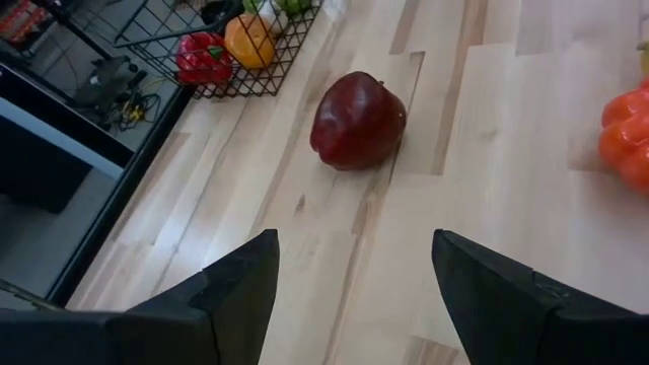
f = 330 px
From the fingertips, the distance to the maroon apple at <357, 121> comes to 6.7 inches.
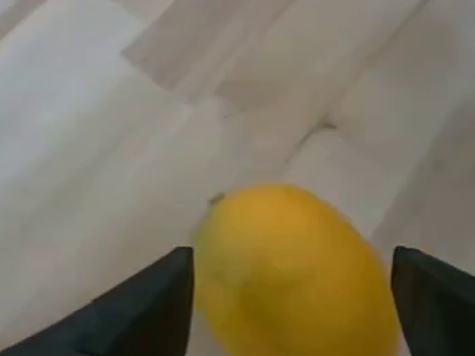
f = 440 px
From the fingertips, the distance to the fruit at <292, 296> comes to 0.5 inches.
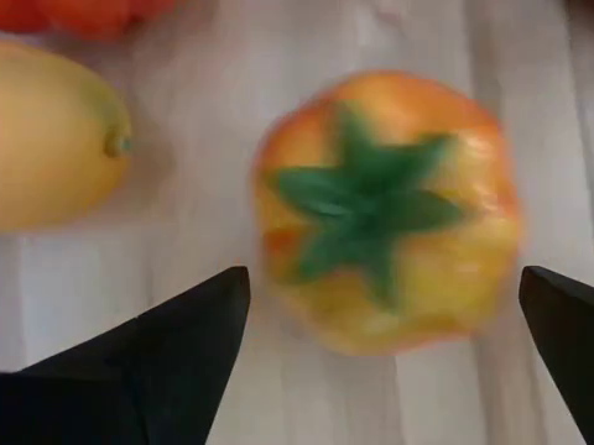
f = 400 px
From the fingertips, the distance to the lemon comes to 4.0 inches.
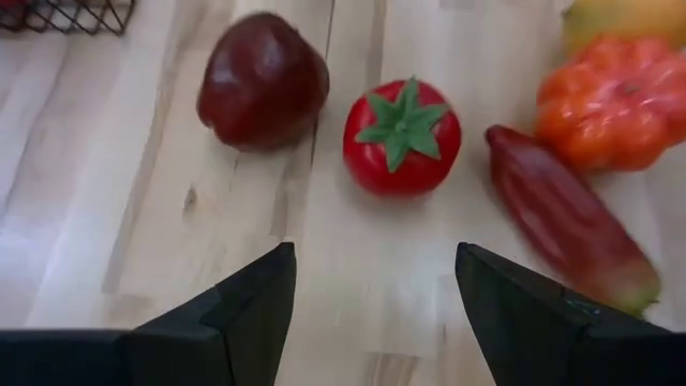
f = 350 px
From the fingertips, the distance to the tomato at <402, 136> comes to 3.5 inches.
